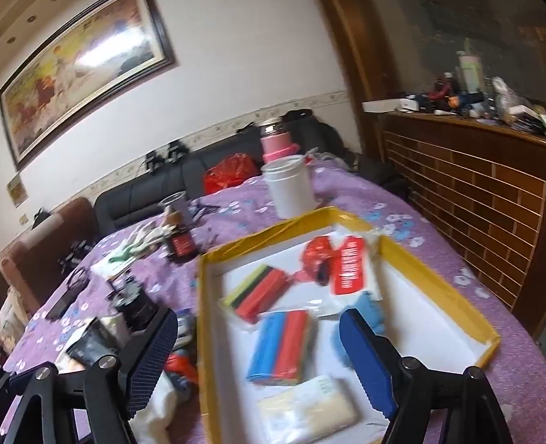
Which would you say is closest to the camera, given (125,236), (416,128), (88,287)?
(88,287)

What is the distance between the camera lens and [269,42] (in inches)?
59.40

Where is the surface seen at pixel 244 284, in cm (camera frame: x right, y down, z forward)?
(-3.5, 7.9, 30.8)

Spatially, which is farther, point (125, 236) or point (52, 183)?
point (52, 183)

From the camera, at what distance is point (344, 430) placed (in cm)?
13.3

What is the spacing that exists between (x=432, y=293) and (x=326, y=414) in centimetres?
16.4

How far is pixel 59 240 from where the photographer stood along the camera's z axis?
1281 millimetres

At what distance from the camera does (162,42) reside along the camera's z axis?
1375mm

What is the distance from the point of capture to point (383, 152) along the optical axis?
51.87 inches

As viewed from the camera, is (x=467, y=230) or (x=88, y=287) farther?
(x=467, y=230)

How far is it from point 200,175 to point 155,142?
524 millimetres

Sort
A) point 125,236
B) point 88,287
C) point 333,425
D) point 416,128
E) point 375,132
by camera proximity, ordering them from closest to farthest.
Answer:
1. point 333,425
2. point 88,287
3. point 125,236
4. point 416,128
5. point 375,132

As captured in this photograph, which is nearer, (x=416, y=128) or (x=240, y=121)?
(x=416, y=128)

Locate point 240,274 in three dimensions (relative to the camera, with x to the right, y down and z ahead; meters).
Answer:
(-0.047, 0.075, 0.351)

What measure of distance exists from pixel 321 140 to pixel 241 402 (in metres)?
1.578

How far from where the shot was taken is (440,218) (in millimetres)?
899

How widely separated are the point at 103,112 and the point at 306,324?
2098 mm

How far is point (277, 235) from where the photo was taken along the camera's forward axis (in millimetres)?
371

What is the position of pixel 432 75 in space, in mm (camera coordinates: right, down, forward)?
(765, -715, 858)

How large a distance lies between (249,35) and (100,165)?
1.539 meters

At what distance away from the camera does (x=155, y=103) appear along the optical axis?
1.561 metres

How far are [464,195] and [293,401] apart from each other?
3.015 ft

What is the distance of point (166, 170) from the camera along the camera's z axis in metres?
1.592
